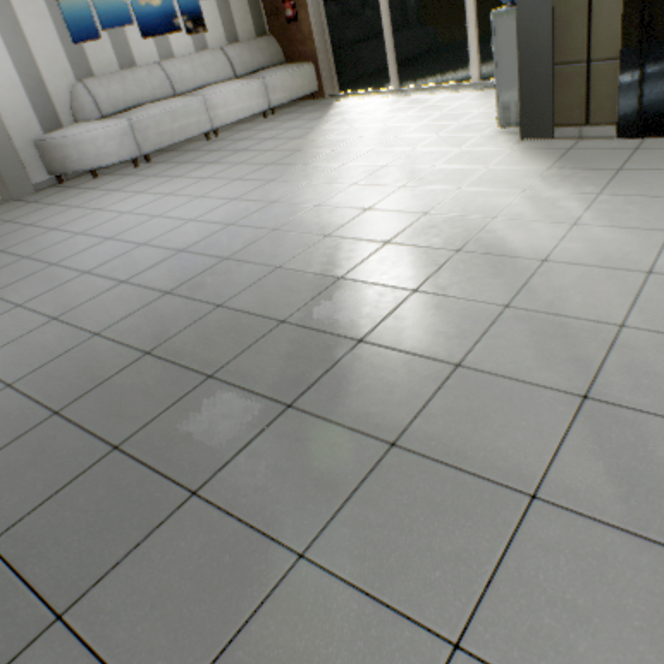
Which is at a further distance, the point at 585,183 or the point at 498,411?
the point at 585,183

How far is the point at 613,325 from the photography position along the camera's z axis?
2.27 meters

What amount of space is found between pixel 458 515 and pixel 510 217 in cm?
231

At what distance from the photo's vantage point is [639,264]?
2.64m

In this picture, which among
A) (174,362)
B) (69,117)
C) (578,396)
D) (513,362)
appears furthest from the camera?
(69,117)

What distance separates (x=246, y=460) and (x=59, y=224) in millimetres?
4365

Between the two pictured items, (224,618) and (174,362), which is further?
(174,362)

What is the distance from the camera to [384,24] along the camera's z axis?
26.3 feet

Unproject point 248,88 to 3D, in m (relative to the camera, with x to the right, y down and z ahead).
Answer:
(-1.24, -3.65, 8.07)

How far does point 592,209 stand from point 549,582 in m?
2.56

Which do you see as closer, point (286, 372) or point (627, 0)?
point (286, 372)

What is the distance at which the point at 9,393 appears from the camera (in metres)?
2.80

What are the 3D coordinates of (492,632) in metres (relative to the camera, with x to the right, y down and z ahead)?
(0.39, 0.72, 1.36)

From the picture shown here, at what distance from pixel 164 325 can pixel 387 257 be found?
1.35 metres

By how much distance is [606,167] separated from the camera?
385cm

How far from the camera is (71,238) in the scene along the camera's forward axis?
4.91 metres

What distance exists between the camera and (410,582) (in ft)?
4.95

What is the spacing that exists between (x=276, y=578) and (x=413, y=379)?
95cm

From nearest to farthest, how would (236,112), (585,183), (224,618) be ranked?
(224,618) → (585,183) → (236,112)

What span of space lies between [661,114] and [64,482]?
476 cm

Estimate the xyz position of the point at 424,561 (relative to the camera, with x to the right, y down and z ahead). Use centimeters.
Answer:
(26, 63, 155)

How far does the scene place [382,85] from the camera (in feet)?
28.3

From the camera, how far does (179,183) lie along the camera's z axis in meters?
5.93
